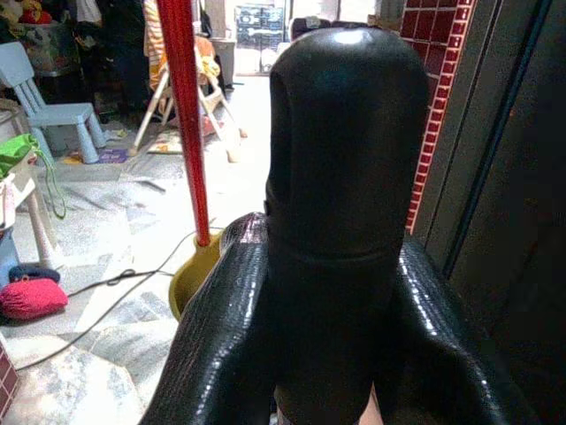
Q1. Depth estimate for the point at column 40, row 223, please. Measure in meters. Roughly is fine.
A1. 1.15 m

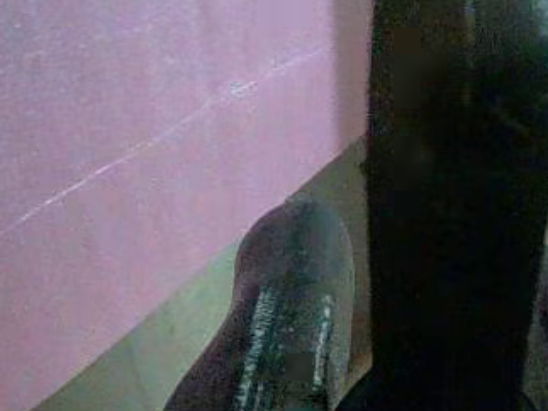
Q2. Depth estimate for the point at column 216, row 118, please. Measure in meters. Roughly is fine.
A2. 0.53 m

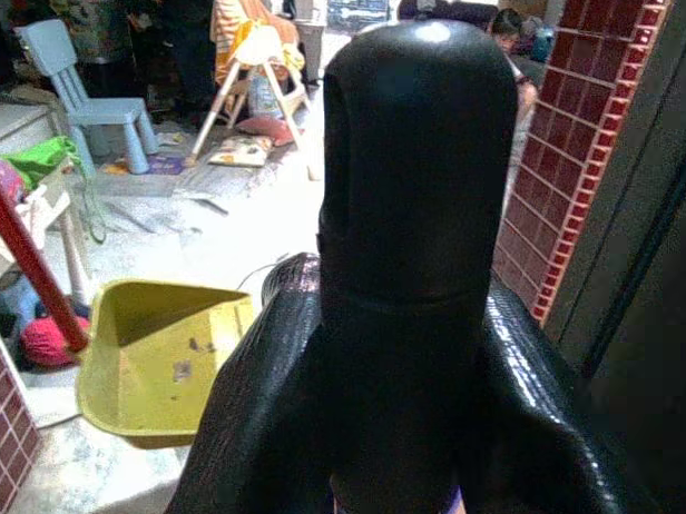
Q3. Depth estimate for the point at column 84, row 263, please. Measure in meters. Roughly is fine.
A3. 1.20 m

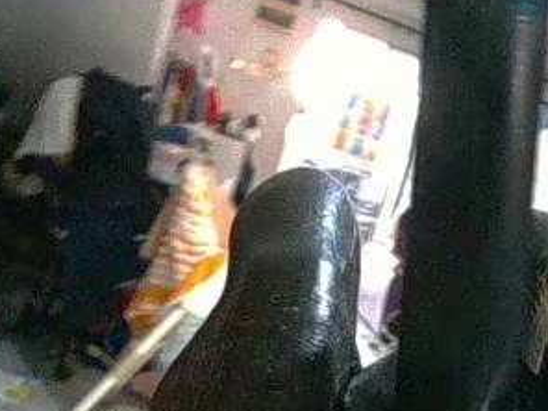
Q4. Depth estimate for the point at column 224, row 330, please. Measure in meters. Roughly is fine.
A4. 0.07 m

